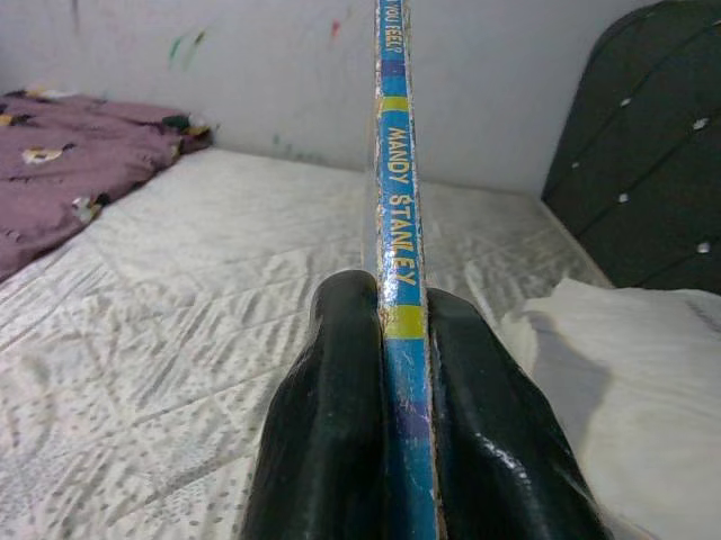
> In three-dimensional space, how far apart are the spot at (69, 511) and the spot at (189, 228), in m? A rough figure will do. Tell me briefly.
Estimated: 0.61 m.
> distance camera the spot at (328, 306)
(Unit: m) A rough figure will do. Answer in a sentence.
I'd say 0.08 m.
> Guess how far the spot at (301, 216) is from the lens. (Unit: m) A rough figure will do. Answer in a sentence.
The depth is 1.08 m.
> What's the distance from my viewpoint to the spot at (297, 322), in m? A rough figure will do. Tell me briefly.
Estimated at 0.73 m.
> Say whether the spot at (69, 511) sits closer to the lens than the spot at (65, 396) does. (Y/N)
Y
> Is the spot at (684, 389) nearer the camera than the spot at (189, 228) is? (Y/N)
Y
